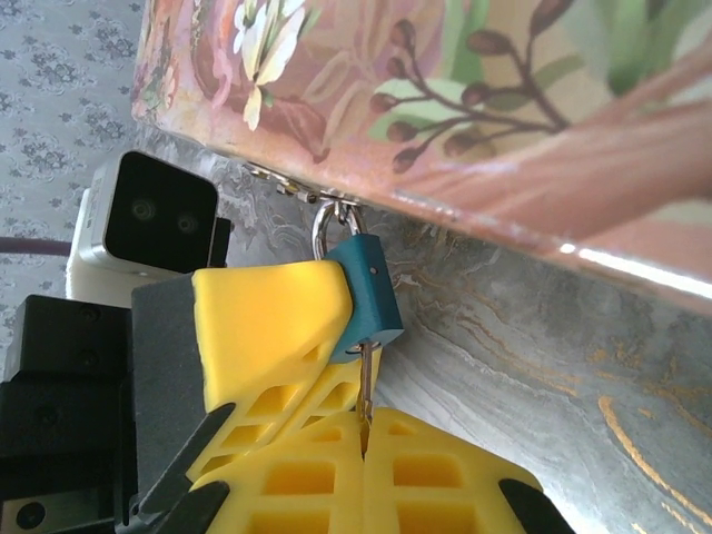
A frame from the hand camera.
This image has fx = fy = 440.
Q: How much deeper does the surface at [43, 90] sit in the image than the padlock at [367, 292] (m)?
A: 0.468m
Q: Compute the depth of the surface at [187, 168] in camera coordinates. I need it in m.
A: 0.394m
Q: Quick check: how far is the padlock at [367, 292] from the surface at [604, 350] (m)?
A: 0.065m
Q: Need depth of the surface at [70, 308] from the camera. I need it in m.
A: 0.131m
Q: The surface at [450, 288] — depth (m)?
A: 0.152m
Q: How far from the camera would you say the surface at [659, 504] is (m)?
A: 0.100m
